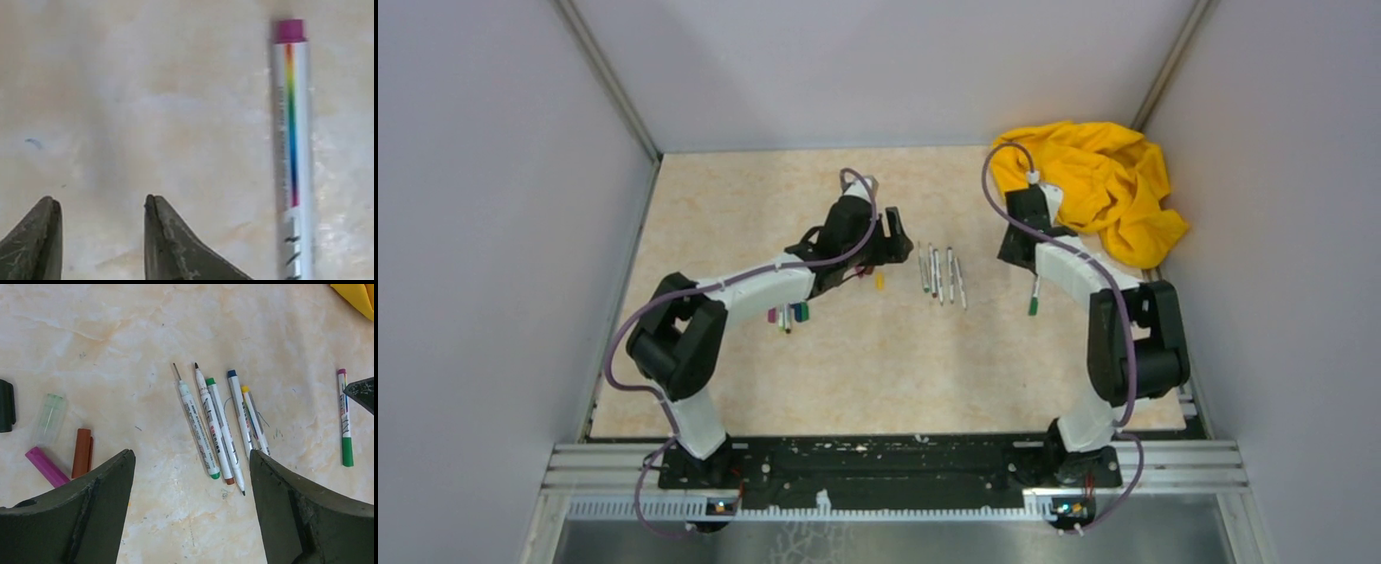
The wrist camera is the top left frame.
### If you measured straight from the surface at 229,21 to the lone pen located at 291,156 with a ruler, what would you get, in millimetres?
52 mm

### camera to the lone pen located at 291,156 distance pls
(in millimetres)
200 mm

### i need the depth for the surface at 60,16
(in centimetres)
19.5 cm

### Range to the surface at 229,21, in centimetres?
19.9 cm

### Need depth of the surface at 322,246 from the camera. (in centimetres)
21.5 cm

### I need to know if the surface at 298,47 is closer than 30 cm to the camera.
yes

